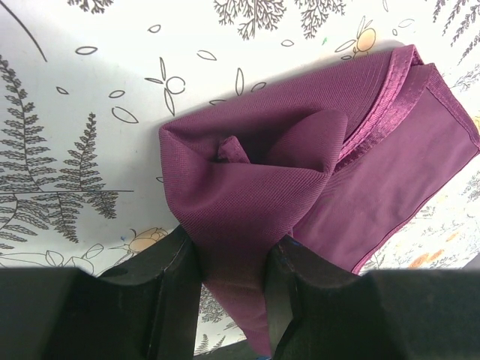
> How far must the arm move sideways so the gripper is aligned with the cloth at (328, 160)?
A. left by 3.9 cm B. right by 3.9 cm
B
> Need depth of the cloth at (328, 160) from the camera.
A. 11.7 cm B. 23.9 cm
A
